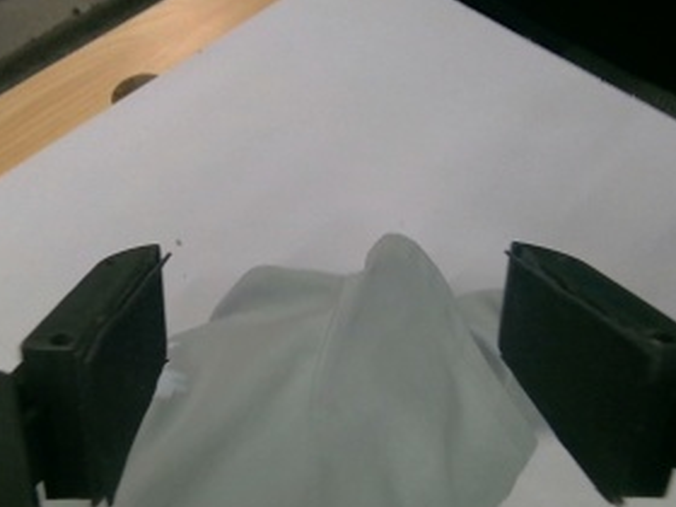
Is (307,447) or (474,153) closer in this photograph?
(307,447)

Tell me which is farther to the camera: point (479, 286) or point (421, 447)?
point (479, 286)

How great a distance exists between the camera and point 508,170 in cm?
37.3

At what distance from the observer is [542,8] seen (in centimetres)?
125.7

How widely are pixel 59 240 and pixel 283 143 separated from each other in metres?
0.17

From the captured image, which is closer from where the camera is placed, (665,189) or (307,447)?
(307,447)

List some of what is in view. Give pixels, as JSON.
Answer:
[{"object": "cloth", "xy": [348, 404]}]

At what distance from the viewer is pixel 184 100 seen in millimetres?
385

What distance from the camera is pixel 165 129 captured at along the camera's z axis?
0.37m

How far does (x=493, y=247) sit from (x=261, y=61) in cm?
22.7

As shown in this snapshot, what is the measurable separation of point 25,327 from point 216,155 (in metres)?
0.17

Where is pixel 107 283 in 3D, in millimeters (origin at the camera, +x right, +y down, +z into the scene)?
(-36, 5, 78)

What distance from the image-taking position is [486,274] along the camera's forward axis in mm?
332

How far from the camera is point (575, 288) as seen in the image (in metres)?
0.09

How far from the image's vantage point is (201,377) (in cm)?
27.3

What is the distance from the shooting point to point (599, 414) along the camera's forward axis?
0.257 feet

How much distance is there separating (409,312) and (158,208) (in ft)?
0.59

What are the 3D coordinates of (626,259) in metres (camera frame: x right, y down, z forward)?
(0.177, 0.004, 0.345)
